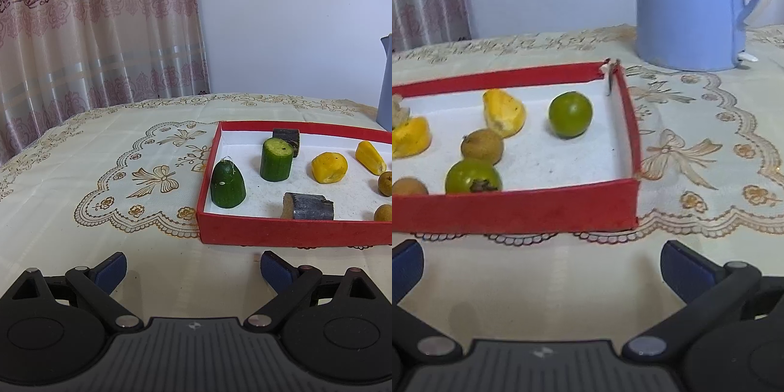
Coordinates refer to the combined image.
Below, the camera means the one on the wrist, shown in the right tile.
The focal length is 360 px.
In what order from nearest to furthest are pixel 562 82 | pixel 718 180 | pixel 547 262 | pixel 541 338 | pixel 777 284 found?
1. pixel 777 284
2. pixel 541 338
3. pixel 547 262
4. pixel 718 180
5. pixel 562 82

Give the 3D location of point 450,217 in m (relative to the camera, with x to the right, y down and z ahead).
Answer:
(-0.076, 0.013, 0.189)

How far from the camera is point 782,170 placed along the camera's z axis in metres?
0.24

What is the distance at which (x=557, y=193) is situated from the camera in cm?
18.0

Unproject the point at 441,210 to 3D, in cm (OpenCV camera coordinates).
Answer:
(-7.9, 0.9, 18.4)

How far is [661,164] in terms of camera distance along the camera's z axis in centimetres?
25.1

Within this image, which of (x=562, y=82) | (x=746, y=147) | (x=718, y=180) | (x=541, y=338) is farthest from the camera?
(x=562, y=82)

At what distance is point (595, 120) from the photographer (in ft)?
0.99

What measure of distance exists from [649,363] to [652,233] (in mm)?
143

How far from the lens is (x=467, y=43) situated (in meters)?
0.59

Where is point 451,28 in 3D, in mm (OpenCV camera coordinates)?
(-540, -669, 1255)

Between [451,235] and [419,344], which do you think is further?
[451,235]

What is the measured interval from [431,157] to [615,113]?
15.8 centimetres

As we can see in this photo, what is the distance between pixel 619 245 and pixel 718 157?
0.376ft

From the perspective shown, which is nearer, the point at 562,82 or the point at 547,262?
the point at 547,262

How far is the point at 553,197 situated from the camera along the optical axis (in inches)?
7.13

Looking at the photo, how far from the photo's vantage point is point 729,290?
7.9cm

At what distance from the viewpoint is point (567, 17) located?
1.15 metres

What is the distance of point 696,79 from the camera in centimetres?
38.6

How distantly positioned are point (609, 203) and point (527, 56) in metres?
0.38

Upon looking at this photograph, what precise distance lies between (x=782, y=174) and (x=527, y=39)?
0.49 meters

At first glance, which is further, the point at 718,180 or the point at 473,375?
the point at 718,180

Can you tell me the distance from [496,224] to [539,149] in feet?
0.32
